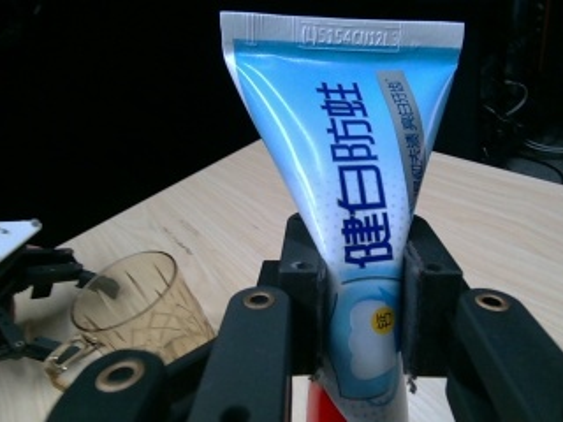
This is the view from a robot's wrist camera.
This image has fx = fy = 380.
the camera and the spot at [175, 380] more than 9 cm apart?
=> no
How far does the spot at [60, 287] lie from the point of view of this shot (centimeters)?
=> Somewhere near 49.2 cm.
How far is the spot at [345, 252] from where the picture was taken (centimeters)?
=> Its depth is about 8.2 cm.
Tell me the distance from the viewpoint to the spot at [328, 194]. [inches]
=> It's 3.3 in away.
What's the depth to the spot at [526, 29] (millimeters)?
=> Roughly 1439 mm from the viewpoint.
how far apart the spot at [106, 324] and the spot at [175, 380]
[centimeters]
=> Somewhere around 27.2 cm.
